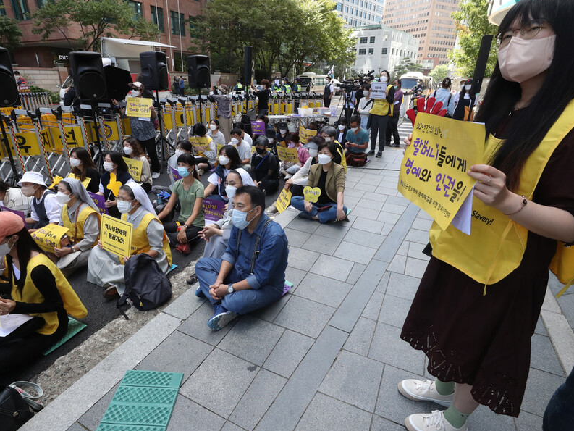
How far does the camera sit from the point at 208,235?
4.08 metres

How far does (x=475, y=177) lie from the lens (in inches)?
47.8

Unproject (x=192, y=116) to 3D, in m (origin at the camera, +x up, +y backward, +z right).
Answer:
(3.02, -10.27, -2.92)

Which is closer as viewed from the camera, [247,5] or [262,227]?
[262,227]

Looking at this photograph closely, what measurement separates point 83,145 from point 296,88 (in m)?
13.8

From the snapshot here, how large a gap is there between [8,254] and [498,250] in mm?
3544

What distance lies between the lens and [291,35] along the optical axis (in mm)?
25559

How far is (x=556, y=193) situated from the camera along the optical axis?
4.02 feet

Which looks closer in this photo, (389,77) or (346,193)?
(346,193)

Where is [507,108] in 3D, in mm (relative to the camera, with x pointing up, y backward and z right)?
(452, -1490, 924)

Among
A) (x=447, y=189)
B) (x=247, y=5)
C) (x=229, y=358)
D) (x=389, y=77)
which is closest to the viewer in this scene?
(x=447, y=189)

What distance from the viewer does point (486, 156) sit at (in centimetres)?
141

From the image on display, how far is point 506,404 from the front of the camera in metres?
1.67

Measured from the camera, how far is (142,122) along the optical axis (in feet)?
25.0

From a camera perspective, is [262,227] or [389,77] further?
[389,77]

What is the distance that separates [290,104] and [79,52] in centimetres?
902

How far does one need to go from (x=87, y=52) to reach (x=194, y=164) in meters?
4.10

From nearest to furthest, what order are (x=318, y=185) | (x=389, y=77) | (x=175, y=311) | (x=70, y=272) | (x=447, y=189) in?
(x=447, y=189)
(x=175, y=311)
(x=70, y=272)
(x=318, y=185)
(x=389, y=77)

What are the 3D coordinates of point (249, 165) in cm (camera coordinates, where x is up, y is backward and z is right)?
(105, -711, -81)

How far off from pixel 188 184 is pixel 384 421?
398 centimetres

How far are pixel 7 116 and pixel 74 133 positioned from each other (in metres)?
1.26

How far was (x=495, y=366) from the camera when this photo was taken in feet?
5.37

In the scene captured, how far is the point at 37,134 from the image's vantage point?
22.2ft
